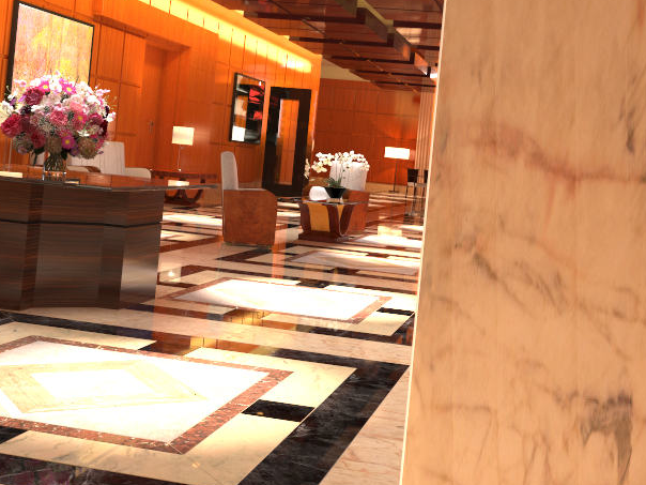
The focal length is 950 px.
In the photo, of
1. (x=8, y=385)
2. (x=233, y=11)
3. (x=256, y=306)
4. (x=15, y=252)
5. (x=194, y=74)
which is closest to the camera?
(x=8, y=385)

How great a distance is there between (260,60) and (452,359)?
2081 centimetres

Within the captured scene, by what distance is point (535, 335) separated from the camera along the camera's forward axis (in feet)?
2.86

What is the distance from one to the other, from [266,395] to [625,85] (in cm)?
332

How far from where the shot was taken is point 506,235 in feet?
2.86

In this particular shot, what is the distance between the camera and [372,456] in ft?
10.9

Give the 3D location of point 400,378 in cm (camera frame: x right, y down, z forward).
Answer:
(37, 64, 454)

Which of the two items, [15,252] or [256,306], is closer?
[15,252]

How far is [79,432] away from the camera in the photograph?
3.34m

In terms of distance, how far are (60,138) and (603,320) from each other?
5374mm

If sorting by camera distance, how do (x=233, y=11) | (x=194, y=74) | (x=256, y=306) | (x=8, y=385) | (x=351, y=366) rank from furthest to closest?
(x=233, y=11), (x=194, y=74), (x=256, y=306), (x=351, y=366), (x=8, y=385)

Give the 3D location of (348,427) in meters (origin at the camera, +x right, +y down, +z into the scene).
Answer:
(0.10, 0.69, 3.65)

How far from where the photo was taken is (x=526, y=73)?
0.86 metres

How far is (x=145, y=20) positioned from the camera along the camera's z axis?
14977mm

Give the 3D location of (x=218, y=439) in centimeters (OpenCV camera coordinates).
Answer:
(-36, 68, 338)

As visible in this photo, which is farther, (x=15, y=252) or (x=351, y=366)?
(x=15, y=252)

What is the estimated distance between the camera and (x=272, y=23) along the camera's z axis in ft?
54.6

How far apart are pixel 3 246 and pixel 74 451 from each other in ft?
8.34

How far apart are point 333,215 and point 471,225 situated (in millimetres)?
10292

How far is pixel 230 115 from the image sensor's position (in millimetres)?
19744

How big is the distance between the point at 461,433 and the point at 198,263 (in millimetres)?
7373

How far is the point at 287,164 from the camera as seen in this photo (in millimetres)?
24291

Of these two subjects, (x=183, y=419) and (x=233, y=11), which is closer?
(x=183, y=419)
